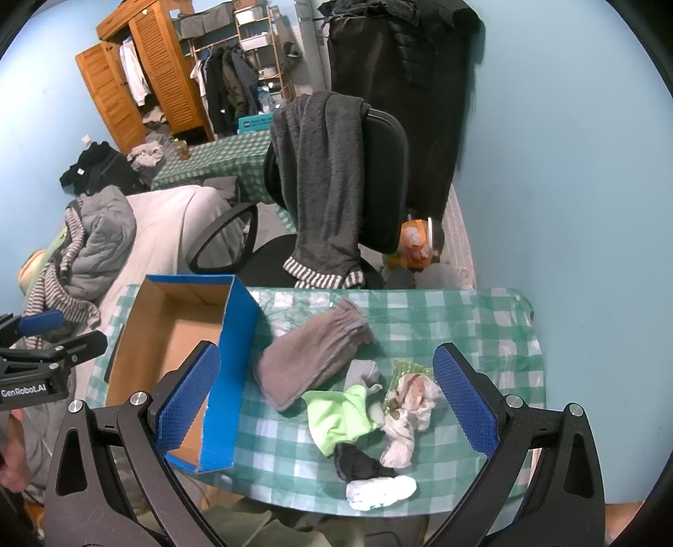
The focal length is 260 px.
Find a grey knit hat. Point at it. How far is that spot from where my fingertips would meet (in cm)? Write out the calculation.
Where the fingertips would meet: at (327, 344), depth ≈ 12.9 cm
Grey knit hat: at (313, 360), depth ≈ 37.9 cm
Ahead = object depth − fingertip depth = 37.9 − 12.9 = 25.0 cm
Right of the fingertips ≈ -1.9 cm
Down from the fingertips ≈ 9.6 cm
Distance = √(ahead² + right² + down²) = √(25.0² + (-1.9)² + 9.6²) = 26.8 cm
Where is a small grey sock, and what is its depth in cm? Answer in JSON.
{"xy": [364, 373], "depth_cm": 34.4}
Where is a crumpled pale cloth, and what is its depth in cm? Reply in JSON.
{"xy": [406, 410], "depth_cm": 30.6}
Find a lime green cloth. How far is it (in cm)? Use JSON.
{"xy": [339, 415], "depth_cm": 34.8}
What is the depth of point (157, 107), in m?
1.868
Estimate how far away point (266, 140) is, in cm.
157.1
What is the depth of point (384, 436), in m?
0.325
